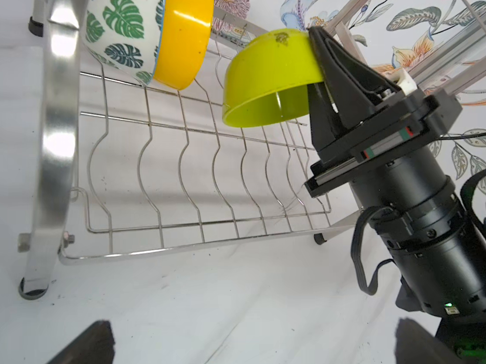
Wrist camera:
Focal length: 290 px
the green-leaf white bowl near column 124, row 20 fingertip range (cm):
18.8
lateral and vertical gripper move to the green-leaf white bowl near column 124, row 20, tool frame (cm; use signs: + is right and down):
[-8.1, -8.5]
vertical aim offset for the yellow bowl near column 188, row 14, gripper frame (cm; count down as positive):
-8.8
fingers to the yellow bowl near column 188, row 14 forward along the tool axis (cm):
17.4
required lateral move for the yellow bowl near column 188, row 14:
left
